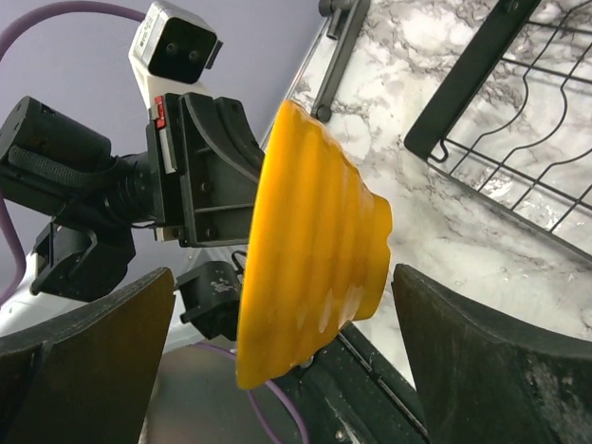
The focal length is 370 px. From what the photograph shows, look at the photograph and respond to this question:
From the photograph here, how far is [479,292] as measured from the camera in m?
0.353

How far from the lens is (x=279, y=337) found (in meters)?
0.116

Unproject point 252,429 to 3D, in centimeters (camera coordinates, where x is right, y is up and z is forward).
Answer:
(-6.1, -29.3, 52.1)

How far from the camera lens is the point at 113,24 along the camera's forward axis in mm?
509

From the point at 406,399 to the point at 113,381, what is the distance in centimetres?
35.8

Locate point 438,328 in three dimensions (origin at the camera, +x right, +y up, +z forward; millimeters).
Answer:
(38, -28, 98)

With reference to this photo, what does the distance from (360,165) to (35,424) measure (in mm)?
459

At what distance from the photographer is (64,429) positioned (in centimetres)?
7.8

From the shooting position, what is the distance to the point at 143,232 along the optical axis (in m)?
0.692

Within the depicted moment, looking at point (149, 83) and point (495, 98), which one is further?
point (495, 98)

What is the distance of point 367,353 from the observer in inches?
16.74

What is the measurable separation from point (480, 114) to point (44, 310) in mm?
462

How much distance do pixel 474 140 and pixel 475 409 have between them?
1.203 ft

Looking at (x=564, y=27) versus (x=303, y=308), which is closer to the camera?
(x=303, y=308)

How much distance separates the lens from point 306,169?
11.8 centimetres

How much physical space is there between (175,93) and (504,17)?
299 millimetres

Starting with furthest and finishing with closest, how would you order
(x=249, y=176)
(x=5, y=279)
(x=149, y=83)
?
(x=5, y=279), (x=149, y=83), (x=249, y=176)

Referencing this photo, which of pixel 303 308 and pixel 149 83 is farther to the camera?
pixel 149 83

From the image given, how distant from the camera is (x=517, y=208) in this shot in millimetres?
344

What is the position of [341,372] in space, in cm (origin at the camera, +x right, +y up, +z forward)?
(5.4, -18.0, 44.3)

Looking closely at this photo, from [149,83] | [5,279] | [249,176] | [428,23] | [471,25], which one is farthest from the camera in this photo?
[5,279]

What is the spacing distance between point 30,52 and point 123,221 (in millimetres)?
349

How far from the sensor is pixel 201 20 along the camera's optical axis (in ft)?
0.845
